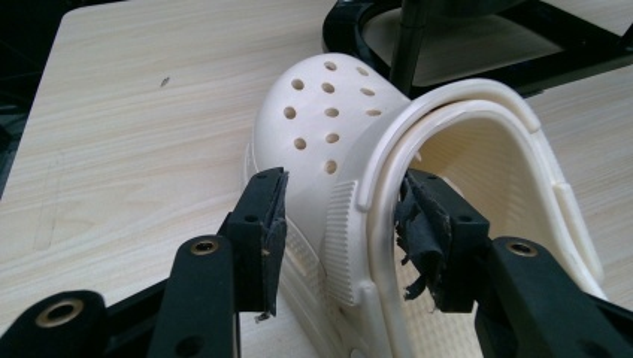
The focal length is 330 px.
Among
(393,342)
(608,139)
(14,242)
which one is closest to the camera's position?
(393,342)

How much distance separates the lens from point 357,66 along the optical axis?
0.598 ft

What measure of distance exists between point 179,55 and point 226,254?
1.046ft

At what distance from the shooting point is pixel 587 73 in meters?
0.29

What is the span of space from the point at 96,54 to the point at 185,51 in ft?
0.30

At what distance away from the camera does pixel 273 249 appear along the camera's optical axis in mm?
80

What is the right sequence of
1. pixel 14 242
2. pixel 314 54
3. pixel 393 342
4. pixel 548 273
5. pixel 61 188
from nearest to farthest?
pixel 548 273 → pixel 393 342 → pixel 14 242 → pixel 61 188 → pixel 314 54

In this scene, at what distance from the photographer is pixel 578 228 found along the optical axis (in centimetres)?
12.9

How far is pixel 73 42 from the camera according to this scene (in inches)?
13.70

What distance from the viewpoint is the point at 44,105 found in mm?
276

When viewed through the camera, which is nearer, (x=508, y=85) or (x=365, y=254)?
(x=365, y=254)

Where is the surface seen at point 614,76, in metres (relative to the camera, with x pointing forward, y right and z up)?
(0.293, 0.270, 0.093)

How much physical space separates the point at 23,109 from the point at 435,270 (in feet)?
5.42

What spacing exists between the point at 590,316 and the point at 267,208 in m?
0.06

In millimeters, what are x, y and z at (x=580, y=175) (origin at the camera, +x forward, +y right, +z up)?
(219, 179, 3)

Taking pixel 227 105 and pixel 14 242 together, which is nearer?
pixel 14 242

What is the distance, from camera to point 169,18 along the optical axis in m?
0.38

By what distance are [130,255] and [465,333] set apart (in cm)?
18.3

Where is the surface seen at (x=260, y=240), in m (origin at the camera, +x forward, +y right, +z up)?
(0.072, -0.012, -0.014)

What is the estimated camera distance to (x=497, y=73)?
27.5cm

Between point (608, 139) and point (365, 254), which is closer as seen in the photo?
point (365, 254)

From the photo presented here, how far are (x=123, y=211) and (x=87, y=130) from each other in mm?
97

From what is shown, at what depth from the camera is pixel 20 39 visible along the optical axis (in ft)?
3.75
